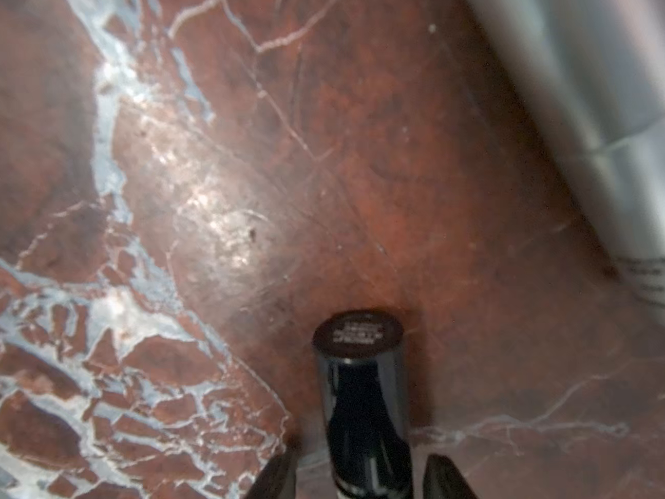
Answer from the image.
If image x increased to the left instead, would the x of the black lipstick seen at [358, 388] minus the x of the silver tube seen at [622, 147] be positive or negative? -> Positive
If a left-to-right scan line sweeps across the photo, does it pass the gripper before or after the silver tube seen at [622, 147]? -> Before
